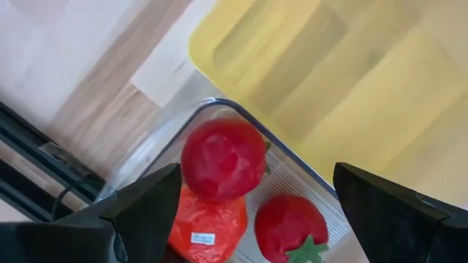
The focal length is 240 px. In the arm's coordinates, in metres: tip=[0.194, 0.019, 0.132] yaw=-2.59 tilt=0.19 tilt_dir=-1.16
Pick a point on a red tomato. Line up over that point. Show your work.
Red tomato: pixel (223, 161)
Spot straight below the gripper: (248, 147)
Gap right in the image ≈ -0.019 m
Gap up in the image ≈ -0.010 m
Image right, in the arm's axes = (cos(yaw), sin(yaw)) = (cos(-2.59), sin(-2.59)) = (-0.852, -0.524)
Image up, in the arm's axes = (-sin(yaw), cos(yaw)) = (0.524, -0.852)
Move = gap right × image right + gap up × image up = -0.019 × (-0.852, -0.524) + (-0.010) × (0.524, -0.852) = (0.011, 0.018) m
Target = tip + move = (0.194, 0.019) + (0.011, 0.018) = (0.205, 0.037) m
Length of the move = √(0.011² + 0.018²) = 0.021 m
Lined up already (within 0.02 m)? 0.021 ≥ 0.02, so no
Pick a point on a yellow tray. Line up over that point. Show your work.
Yellow tray: pixel (344, 69)
Spot straight below the gripper: (248, 147)
Gap right in the image ≈ 0.099 m
Gap up in the image ≈ 0.062 m
Image right, in the arm's axes = (cos(yaw), sin(yaw)) = (cos(-2.59), sin(-2.59)) = (-0.852, -0.524)
Image up, in the arm's axes = (-sin(yaw), cos(yaw)) = (0.524, -0.852)
Move = gap right × image right + gap up × image up = 0.099 × (-0.852, -0.524) + 0.062 × (0.524, -0.852) = (-0.052, -0.105) m
Target = tip + move = (0.194, 0.019) + (-0.052, -0.105) = (0.142, -0.086) m
Length of the move = √((-0.052)² + (-0.105)²) = 0.117 m
Lined up already (within 0.02 m)? 0.117 ≥ 0.02, so no
